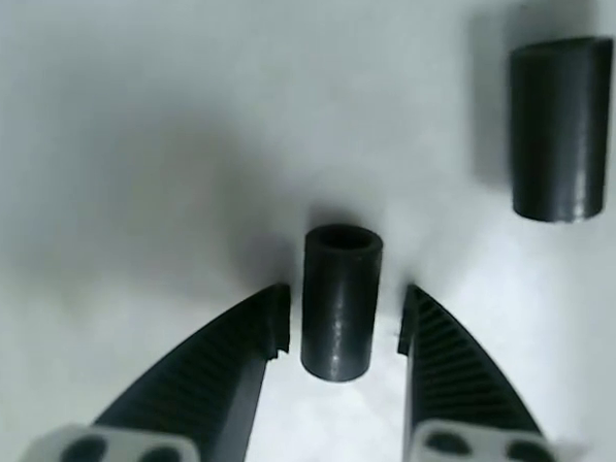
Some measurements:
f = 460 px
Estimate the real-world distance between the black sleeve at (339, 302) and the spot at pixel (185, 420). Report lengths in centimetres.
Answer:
5.2
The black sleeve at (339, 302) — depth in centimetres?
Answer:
12.4
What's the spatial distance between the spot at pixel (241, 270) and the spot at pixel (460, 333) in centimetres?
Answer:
7.3
